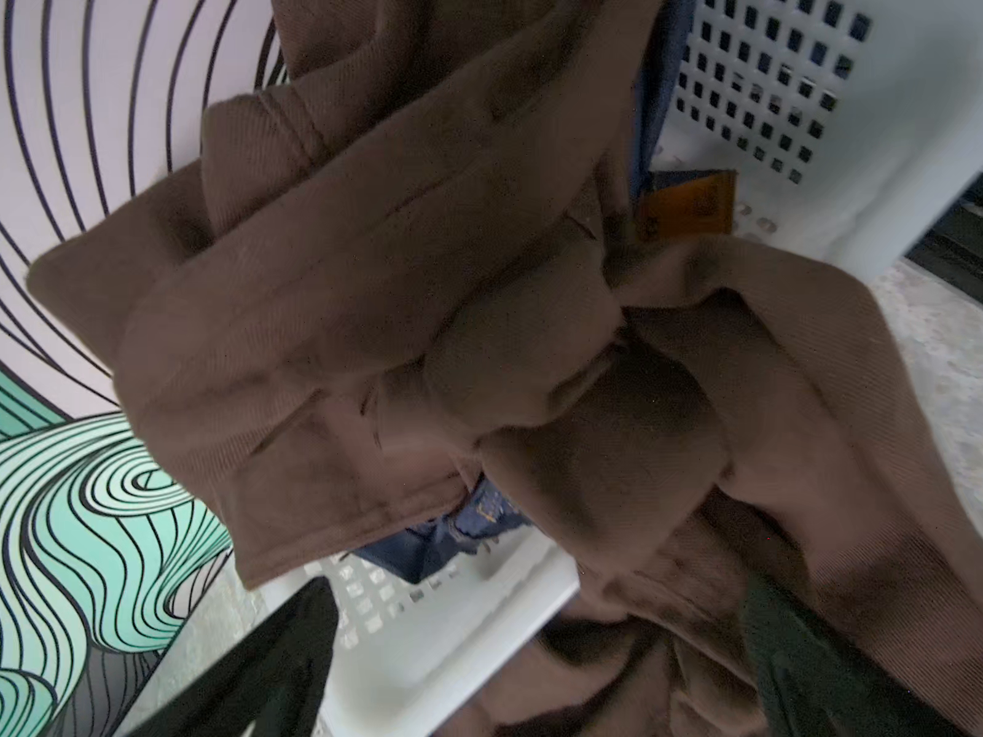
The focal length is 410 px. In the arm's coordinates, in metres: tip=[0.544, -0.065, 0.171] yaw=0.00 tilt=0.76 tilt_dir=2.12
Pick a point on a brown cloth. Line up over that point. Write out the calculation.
Brown cloth: pixel (380, 308)
Spot straight below the gripper: (592, 552)
Offset right in the picture ~ -0.050 m
Offset up in the picture ~ 0.070 m
Picture right, in the arm's axes = (cos(yaw), sin(yaw)) = (cos(0.00), sin(0.00)) = (1.000, 0.000)
Picture up, in the arm's axes = (-sin(yaw), cos(yaw)) = (0.000, 1.000)
Move = offset right * picture right + offset up * picture up = -0.050 * (1.000, 0.000) + 0.070 * (0.000, 1.000) = (-0.050, 0.070) m
New position = tip + move = (0.544, -0.065) + (-0.050, 0.070) = (0.494, 0.005) m
Distance to move = sqrt((-0.050)**2 + 0.070**2) = 0.086 m
Already lined up (within 0.02 m)? 0.086 >= 0.02, so no
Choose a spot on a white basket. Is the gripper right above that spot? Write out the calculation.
White basket: pixel (929, 85)
Spot straight below the gripper: (592, 552)
Offset right in the picture ~ 0.103 m
Offset up in the picture ~ 0.129 m
Picture right, in the arm's axes = (cos(yaw), sin(yaw)) = (cos(0.00), sin(0.00)) = (1.000, 0.000)
Picture up, in the arm's axes = (-sin(yaw), cos(yaw)) = (0.000, 1.000)
Move = offset right * picture right + offset up * picture up = 0.103 * (1.000, 0.000) + 0.129 * (0.000, 1.000) = (0.103, 0.129) m
New position = tip + move = (0.544, -0.065) + (0.103, 0.129) = (0.647, 0.064) m
Distance to move = sqrt(0.103**2 + 0.129**2) = 0.165 m
Lined up (within 0.02 m)? 0.165 >= 0.02, so no
